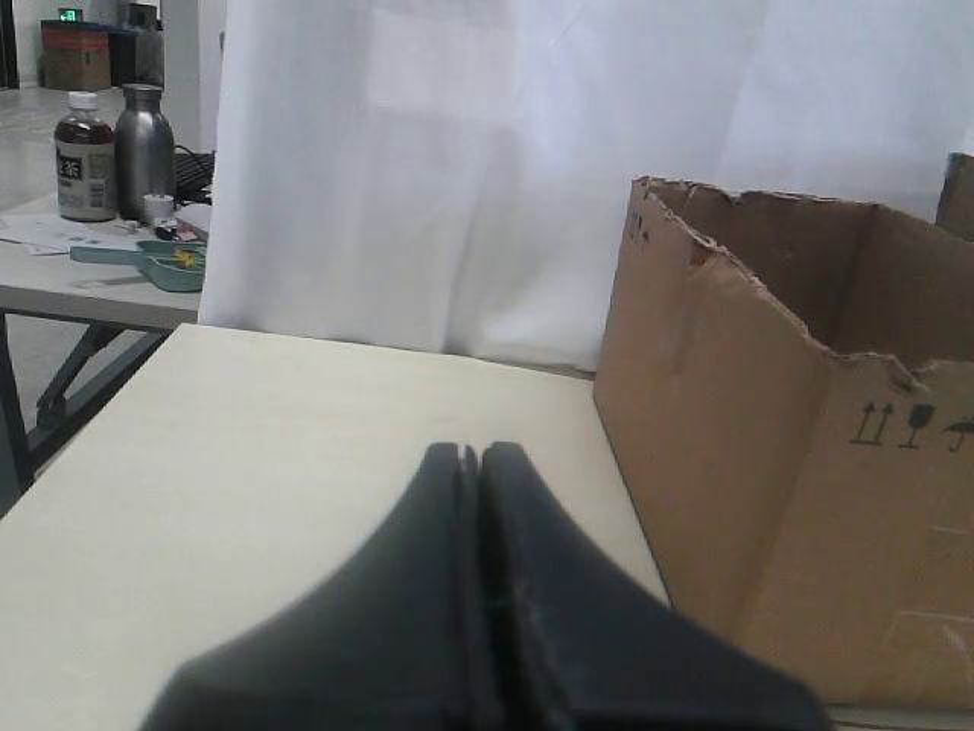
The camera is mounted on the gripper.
how long is the bottle
Give it in cm. Reply in plain English.
Probably 17.2 centimetres.
From the camera's point of view, is the bottle or the side table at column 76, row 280 farther away? Reply in plain English.
I think the bottle.
